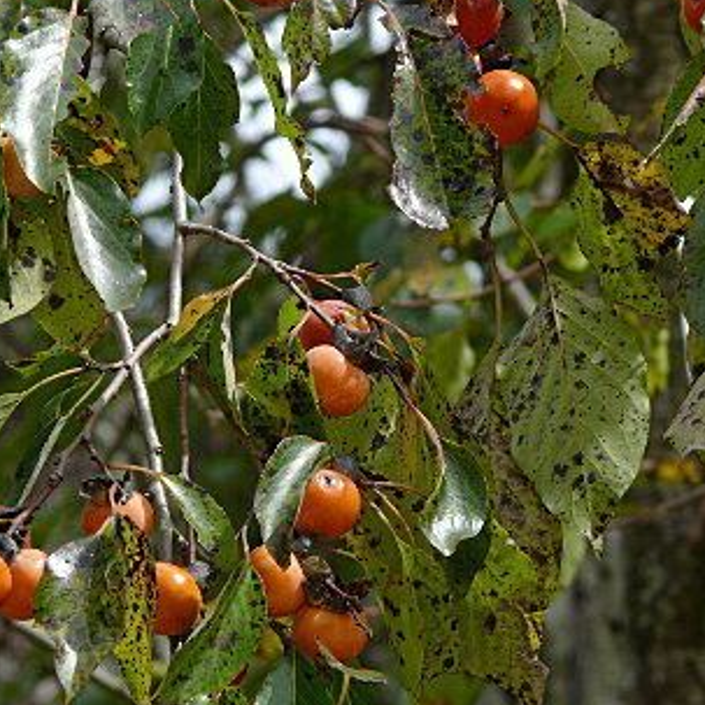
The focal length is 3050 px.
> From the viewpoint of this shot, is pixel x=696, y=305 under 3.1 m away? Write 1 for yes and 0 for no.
1
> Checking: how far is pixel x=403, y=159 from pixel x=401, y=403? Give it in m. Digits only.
0.1
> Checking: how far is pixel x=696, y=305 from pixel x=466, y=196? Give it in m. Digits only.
0.1
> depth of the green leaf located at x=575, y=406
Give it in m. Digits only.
1.4
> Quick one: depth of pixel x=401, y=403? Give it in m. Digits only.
1.3
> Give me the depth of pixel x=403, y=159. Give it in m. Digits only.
1.3
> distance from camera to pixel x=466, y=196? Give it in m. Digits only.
1.3
